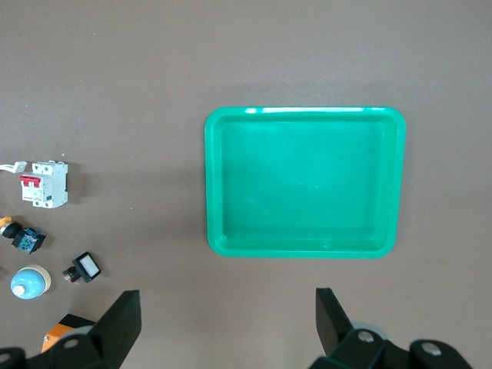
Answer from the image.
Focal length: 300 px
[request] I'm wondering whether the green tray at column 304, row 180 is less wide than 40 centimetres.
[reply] yes
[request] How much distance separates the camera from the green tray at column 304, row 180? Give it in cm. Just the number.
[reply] 53.5
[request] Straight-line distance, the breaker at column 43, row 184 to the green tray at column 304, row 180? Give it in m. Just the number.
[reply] 0.445
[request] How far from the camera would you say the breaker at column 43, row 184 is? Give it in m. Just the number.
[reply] 0.491
